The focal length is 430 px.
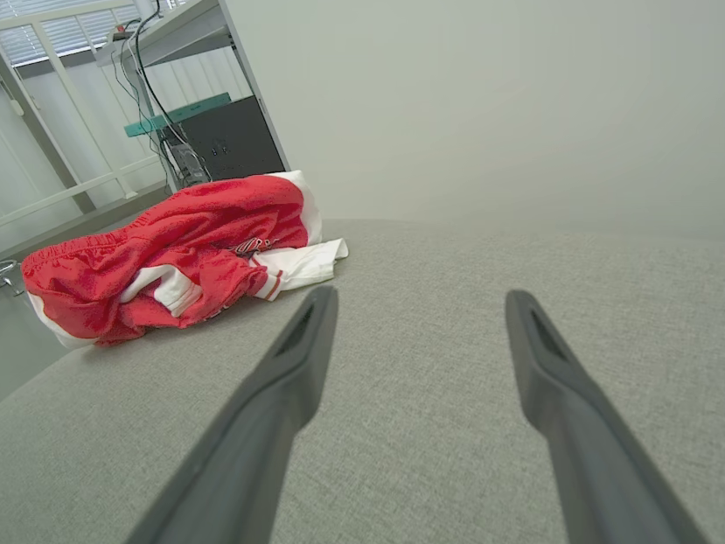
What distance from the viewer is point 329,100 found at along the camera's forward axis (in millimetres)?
904

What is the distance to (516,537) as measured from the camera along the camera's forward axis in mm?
162

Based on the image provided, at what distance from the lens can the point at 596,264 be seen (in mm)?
312

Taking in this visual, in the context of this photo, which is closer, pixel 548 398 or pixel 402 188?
pixel 548 398

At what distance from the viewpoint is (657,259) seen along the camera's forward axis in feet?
0.973

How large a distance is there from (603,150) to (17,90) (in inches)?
111.88

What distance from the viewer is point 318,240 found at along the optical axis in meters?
0.507

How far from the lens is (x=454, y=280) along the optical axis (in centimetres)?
34.8

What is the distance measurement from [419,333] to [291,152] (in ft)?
2.903

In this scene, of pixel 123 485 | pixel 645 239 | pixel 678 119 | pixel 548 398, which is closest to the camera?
pixel 548 398

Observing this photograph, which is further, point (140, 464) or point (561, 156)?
point (561, 156)

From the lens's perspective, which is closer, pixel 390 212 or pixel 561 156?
pixel 561 156

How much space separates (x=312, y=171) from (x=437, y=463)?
946 millimetres

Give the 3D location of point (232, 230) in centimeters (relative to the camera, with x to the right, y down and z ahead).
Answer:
(-12.6, -4.1, 44.5)

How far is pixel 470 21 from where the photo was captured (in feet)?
2.017

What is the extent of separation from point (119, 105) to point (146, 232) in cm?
276.2

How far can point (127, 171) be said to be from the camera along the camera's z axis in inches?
112.24

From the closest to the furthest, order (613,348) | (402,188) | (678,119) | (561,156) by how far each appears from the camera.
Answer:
(613,348) → (678,119) → (561,156) → (402,188)

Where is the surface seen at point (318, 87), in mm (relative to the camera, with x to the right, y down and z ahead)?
(-87, -382, 907)

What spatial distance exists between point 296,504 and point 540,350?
0.595 ft

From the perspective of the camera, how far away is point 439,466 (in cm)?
20.3

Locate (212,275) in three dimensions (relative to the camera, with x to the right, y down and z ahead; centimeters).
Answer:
(-12.8, 0.3, 39.3)

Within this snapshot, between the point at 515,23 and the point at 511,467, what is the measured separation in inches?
23.68
